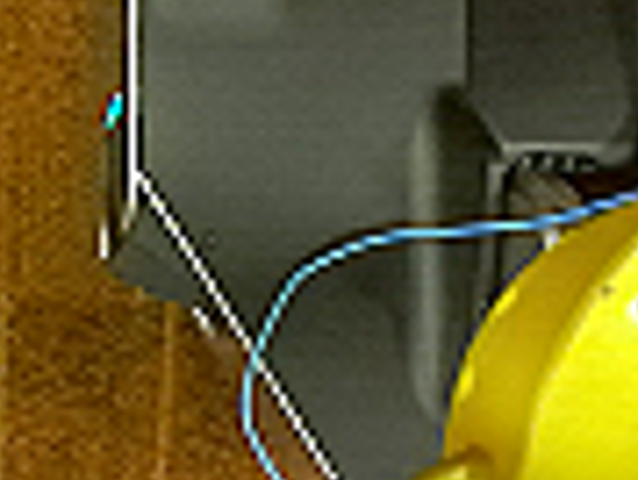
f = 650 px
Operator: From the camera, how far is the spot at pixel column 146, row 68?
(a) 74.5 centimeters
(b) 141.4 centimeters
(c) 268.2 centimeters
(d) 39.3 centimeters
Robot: d
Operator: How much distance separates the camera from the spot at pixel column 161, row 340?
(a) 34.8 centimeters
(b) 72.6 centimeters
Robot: b
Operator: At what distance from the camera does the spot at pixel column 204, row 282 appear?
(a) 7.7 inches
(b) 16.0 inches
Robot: b
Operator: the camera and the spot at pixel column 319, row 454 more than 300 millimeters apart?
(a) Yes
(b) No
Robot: a
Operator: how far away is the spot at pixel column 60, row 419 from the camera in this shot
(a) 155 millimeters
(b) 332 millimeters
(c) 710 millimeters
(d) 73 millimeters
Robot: c
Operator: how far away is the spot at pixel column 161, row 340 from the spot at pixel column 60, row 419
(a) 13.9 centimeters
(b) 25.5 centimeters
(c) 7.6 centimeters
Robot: a
